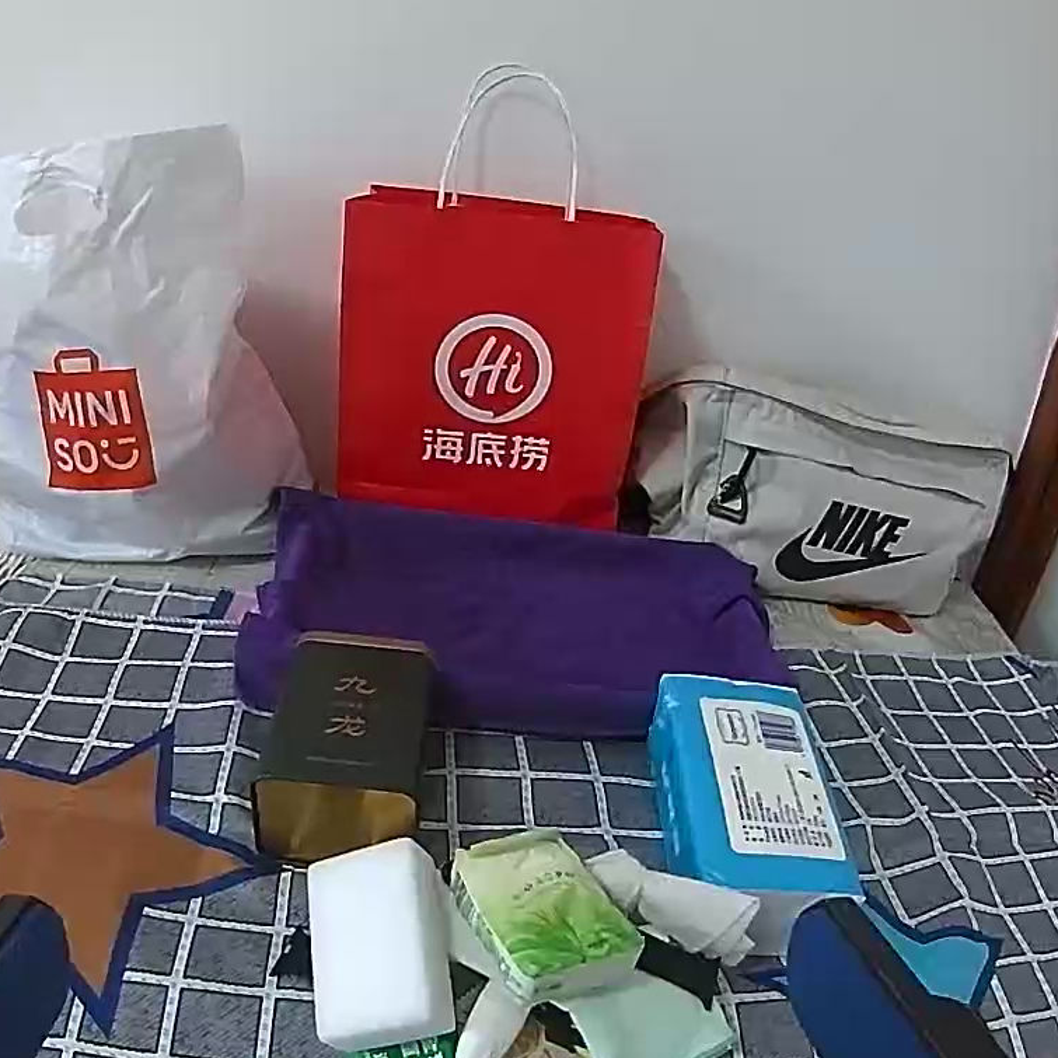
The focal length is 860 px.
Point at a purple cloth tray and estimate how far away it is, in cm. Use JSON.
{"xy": [550, 629], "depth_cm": 60.6}
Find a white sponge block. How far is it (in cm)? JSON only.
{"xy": [377, 901], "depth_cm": 33.6}
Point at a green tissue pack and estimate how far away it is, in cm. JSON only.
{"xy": [526, 889], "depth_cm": 33.0}
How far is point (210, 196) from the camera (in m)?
0.470
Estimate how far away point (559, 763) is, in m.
0.503
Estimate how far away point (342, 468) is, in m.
0.664
